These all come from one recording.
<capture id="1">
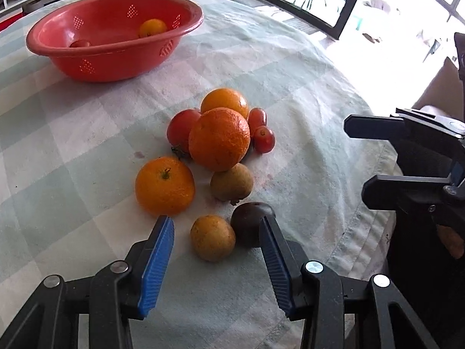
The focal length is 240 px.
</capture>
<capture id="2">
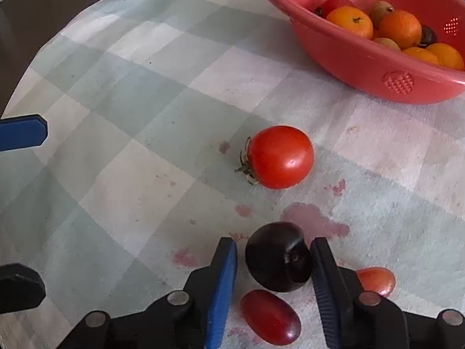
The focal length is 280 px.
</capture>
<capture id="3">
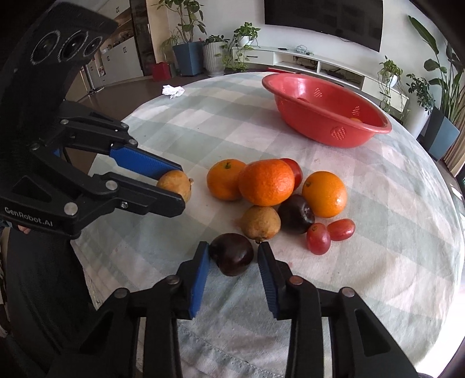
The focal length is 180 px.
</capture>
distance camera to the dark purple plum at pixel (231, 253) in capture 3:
107 mm
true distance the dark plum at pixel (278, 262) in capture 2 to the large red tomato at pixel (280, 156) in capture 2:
48 mm
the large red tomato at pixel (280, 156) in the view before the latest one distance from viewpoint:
128 mm
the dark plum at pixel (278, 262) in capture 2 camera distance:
107 mm
